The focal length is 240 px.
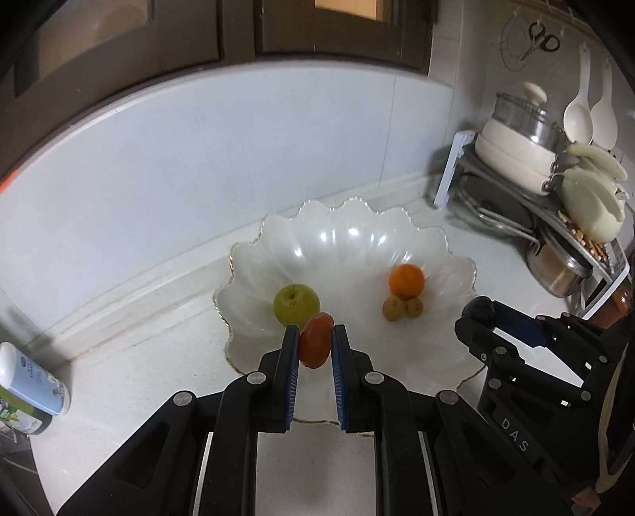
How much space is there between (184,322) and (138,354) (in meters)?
0.08

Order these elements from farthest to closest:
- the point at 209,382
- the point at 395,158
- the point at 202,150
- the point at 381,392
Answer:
the point at 395,158 → the point at 209,382 → the point at 202,150 → the point at 381,392

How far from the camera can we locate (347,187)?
35.5 cm

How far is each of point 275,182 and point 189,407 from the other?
26.5cm

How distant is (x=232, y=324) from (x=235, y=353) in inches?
1.29

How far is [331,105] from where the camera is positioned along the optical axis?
0.24 metres

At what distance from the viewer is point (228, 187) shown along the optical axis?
247mm

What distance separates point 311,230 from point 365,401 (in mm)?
264

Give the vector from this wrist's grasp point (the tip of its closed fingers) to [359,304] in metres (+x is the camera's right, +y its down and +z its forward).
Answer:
(0.054, 0.007, 0.157)

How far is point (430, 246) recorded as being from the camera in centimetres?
29.3

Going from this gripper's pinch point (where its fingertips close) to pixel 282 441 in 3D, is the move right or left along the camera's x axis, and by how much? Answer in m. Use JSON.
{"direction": "left", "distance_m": 0.030}

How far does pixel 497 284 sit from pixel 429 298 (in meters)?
0.16

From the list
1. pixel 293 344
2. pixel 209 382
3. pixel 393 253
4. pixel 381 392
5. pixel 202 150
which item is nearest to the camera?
pixel 381 392

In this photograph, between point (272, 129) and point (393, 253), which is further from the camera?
point (393, 253)

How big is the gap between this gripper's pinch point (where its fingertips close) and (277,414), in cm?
6.6

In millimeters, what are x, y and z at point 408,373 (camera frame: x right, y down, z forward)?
(99, 109, 226)

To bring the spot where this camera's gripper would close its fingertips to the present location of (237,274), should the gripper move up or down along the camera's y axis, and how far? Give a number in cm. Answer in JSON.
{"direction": "up", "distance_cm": 3.0}

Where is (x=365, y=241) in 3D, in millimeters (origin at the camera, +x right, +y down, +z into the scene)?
(70, -38, 329)

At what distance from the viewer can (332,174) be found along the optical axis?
0.32 metres

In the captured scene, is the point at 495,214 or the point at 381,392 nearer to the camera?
the point at 381,392

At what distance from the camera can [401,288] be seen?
0.894ft

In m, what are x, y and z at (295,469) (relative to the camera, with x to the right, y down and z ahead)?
(-0.017, 0.186, 0.170)

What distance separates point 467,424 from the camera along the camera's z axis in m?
0.05

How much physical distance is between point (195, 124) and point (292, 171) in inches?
5.28

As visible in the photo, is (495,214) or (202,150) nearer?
(202,150)

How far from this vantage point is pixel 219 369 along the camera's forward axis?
23.5 centimetres

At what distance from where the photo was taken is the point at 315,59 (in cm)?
23.5
